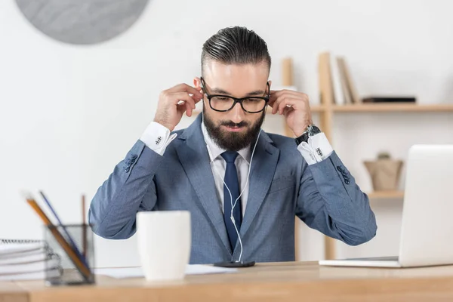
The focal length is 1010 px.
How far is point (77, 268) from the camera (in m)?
1.648
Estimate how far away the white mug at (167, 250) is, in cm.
162.9
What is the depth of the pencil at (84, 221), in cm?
165.1
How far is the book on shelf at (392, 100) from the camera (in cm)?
350.5
